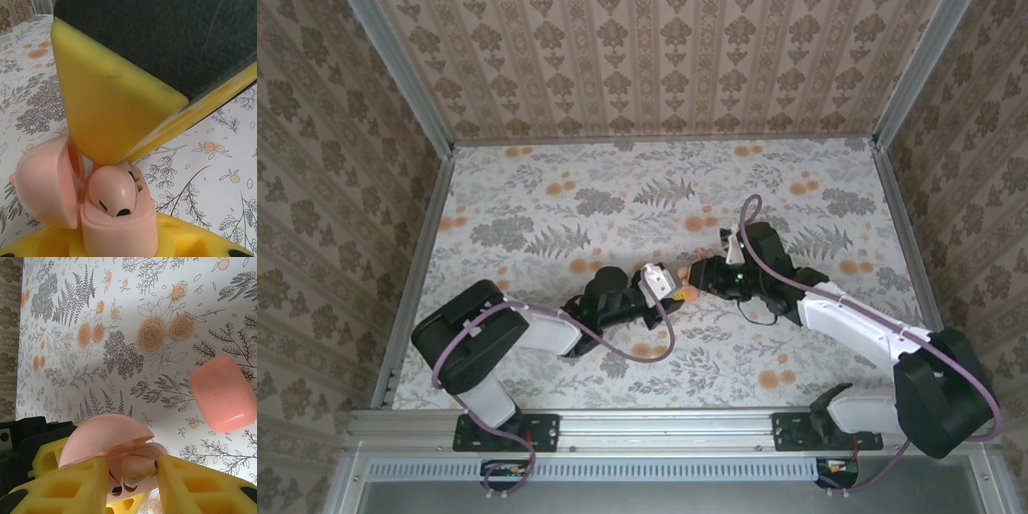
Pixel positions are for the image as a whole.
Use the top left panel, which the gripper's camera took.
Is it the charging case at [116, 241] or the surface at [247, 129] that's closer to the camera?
That's the charging case at [116, 241].
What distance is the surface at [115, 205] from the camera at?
The depth is 6.0 cm.
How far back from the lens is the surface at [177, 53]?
About 4.6 cm.
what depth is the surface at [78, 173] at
Roughly 7.7 cm.
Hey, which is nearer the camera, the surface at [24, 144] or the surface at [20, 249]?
The surface at [20, 249] is nearer.
